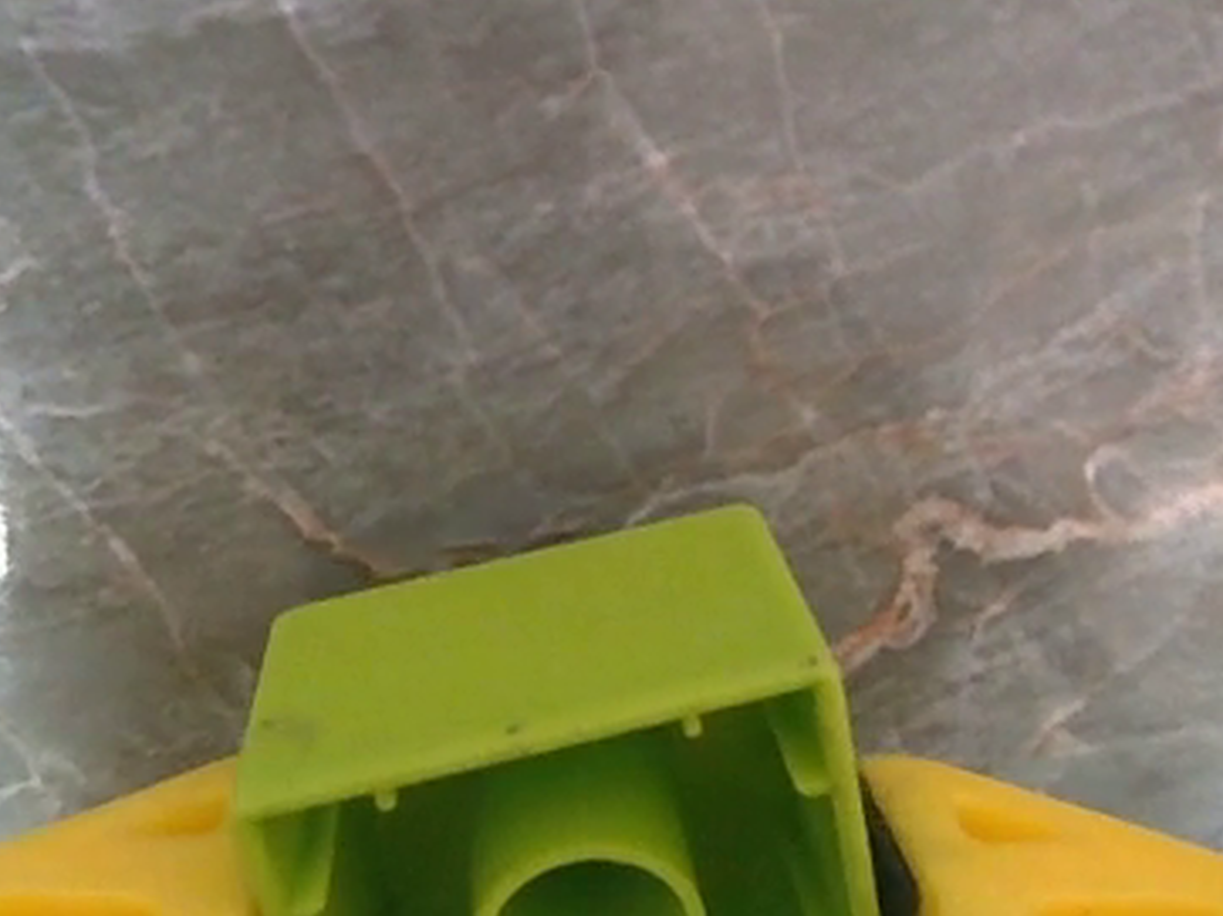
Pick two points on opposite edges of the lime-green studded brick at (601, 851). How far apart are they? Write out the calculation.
Actual span ≈ 3.2 cm
Opposite edges: (264, 913), (859, 805)
Span in the image = √((859 − 264)² + (913 − 805)²) = 605 px
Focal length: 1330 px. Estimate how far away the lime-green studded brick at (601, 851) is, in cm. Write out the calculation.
Depth = focal length × actual span / span in the image = 1330 × 3.2 / 605 = 7.0 cm
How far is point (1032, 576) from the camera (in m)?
0.095
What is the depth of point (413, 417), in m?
0.085
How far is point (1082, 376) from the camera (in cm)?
9.1
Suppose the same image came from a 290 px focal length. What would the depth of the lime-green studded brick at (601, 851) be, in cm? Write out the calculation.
Depth = focal length × actual span / span in the image = 290 × 3.2 / 605 = 1.5 cm
